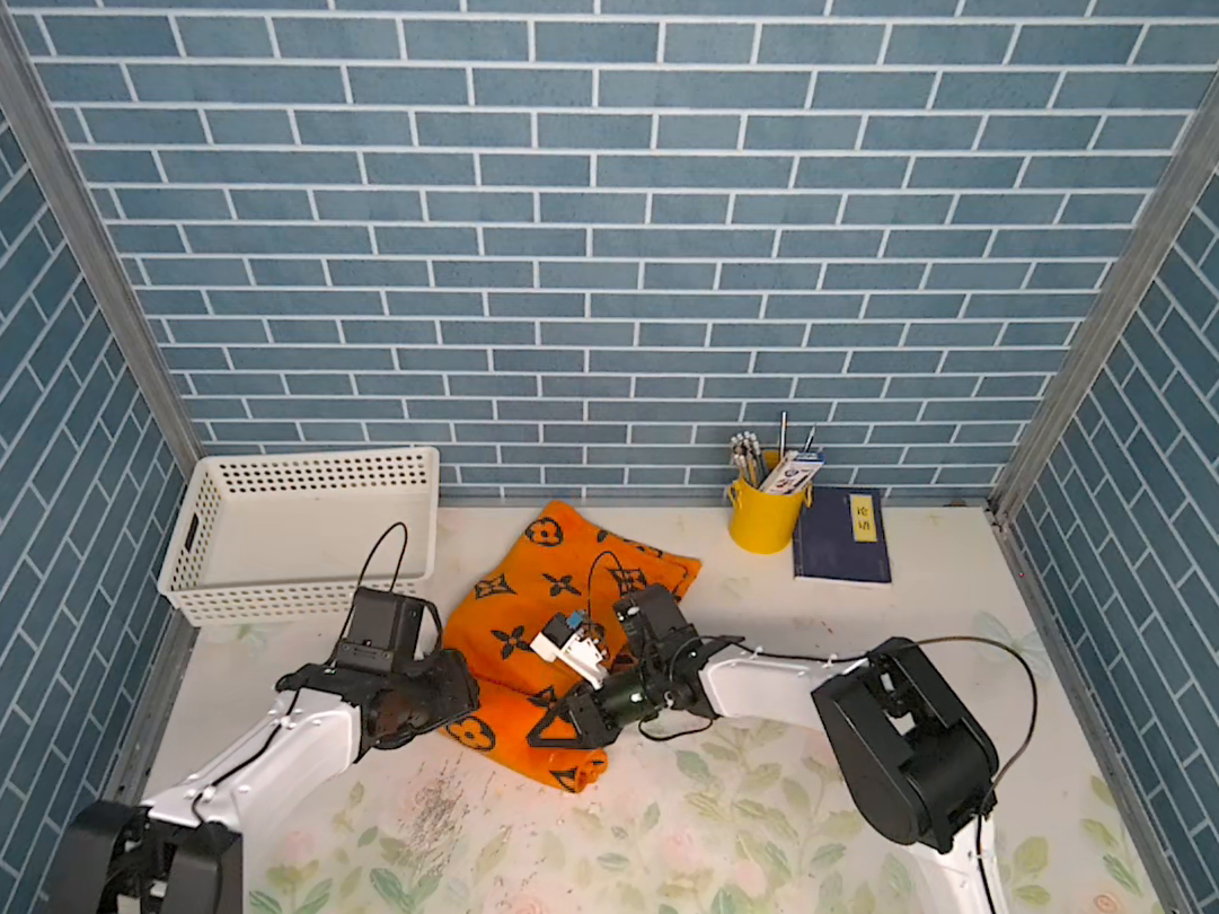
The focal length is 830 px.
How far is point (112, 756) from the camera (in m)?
1.010
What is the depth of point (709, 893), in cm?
87.1
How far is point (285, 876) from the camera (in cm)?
88.4
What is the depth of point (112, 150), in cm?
87.9
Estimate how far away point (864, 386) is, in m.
1.119
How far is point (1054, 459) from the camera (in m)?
1.165
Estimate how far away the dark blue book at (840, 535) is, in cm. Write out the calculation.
Physical size ≈ 13.8 cm
Opposite edges: (792, 535), (888, 535)
Apparent size = 888 - 792 = 96 px
Distance = focal length · physical size / apparent size = 830 · 13.8 / 96 = 119.3 cm
